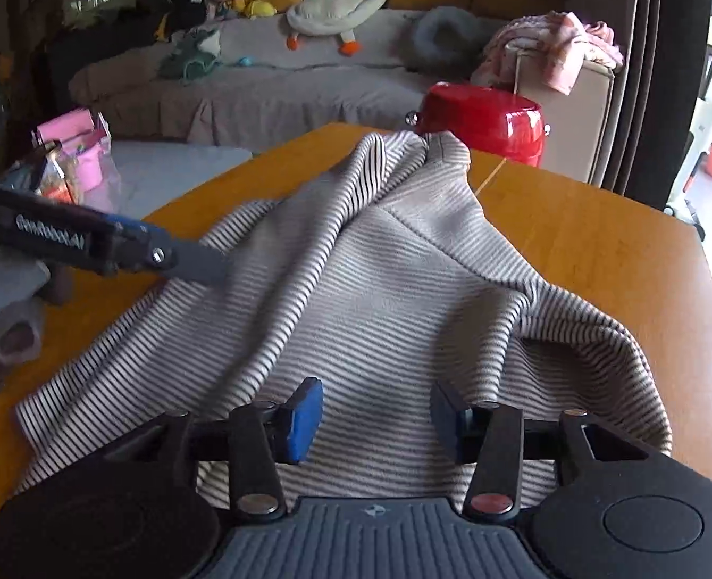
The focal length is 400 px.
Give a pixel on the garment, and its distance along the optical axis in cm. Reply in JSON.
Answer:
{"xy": [370, 300], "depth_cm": 23.0}

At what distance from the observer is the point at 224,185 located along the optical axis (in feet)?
1.368

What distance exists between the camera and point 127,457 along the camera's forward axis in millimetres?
66

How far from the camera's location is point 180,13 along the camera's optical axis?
73.57 inches

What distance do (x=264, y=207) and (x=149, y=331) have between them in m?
0.125

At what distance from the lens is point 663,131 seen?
39.97 inches

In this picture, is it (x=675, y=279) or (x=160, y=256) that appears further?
(x=675, y=279)

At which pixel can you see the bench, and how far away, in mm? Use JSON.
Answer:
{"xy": [608, 262], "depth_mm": 295}

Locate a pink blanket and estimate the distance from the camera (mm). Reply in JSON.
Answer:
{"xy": [550, 45], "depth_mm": 720}

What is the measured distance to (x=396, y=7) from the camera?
144.4cm

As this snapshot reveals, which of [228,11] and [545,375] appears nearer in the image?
[545,375]

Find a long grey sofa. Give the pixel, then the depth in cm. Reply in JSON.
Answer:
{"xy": [274, 87], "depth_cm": 126.9}

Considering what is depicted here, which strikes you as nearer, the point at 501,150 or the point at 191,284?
the point at 191,284

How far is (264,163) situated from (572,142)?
0.757 m

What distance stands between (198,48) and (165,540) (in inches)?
91.57

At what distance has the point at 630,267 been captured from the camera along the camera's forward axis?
0.288m

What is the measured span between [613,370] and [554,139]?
855 mm

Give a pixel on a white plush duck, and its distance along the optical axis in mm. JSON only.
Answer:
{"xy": [341, 8], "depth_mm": 1434}

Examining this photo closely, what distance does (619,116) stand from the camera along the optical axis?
2.846 ft

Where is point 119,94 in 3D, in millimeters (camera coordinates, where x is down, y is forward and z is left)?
(-1024, 1637, 1263)

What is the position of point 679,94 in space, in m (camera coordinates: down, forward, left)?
(-0.692, 0.910, -1.121)

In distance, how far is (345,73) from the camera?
4.438 feet
